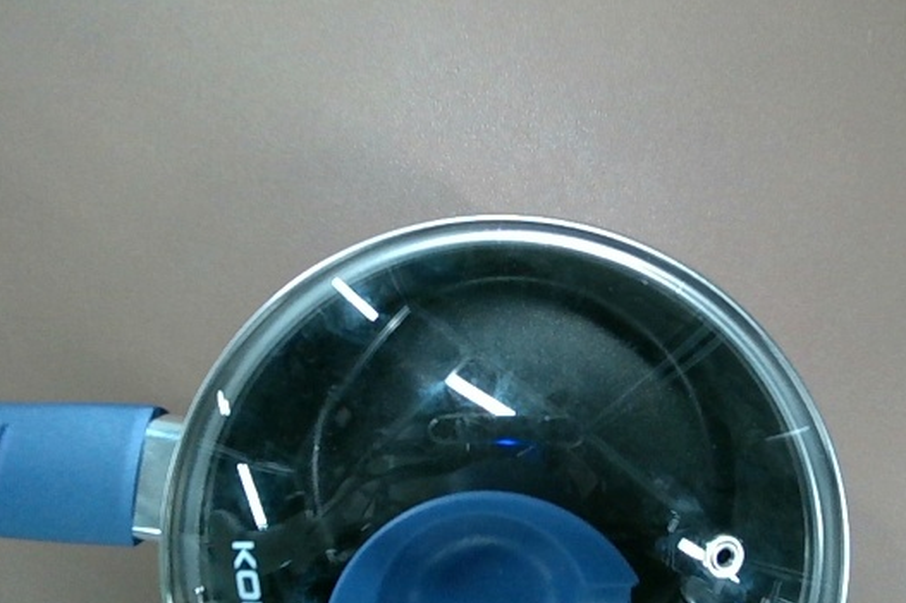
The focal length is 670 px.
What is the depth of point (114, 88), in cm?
24.0
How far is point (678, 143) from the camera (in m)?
0.242
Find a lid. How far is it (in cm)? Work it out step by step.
Position in the image: (544, 359)
Opposite edges: (171, 498), (841, 498)
Apparent size = 841 - 171 = 670 px
Physical size ≈ 17.1 cm
Depth = focal length × physical size / apparent size = 670 × 17.1 / 670 = 17.1 cm
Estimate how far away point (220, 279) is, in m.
0.247
